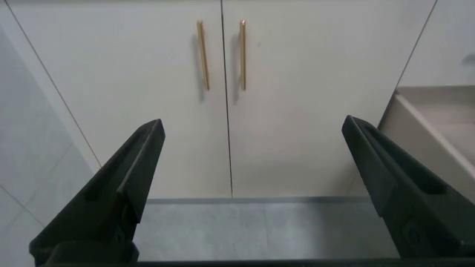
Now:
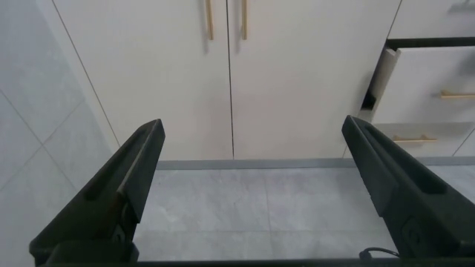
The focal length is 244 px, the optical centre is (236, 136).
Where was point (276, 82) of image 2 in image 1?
[277, 128]
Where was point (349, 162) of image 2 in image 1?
[353, 198]
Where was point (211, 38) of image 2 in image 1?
[207, 88]
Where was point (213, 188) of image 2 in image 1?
[211, 226]
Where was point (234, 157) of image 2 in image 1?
[232, 195]
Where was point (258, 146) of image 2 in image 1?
[258, 185]
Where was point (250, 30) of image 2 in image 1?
[249, 79]
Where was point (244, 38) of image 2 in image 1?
[243, 88]
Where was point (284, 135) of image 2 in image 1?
[285, 175]
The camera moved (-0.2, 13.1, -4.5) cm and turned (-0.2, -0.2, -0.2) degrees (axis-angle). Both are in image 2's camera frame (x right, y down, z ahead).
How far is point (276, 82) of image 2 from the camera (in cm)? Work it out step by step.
Same point in image 1: (277, 128)
Lens distortion: small
With the camera's turn undone = (277, 128) rotated by (0.2, 0.2, 0.2) degrees = (278, 127)
Parallax in y = 127 - 82 = 45 px
Pixels from centre = 127 - 136 = -9 px
Depth = (focal length × move down - pixels from centre × move ahead) / parallax = (244 × 13.1 - (-9) × (-4.5)) / 45 = (3196.4 - 40.5) / 45 = 3155.9 / 45 = 70.1 cm
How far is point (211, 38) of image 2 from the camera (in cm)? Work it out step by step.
Same point in image 1: (207, 88)
Lens distortion: small
With the camera's turn undone = (207, 88) rotated by (0.2, 0.2, 0.2) degrees = (208, 87)
Parallax in y = 87 - 38 = 49 px
Pixels from centre = 87 - 136 = -49 px
Depth = (focal length × move down - pixels from centre × move ahead) / parallax = (244 × 13.1 - (-49) × (-4.5)) / 49 = (3196.4 - 220.5) / 49 = 2975.9 / 49 = 60.7 cm
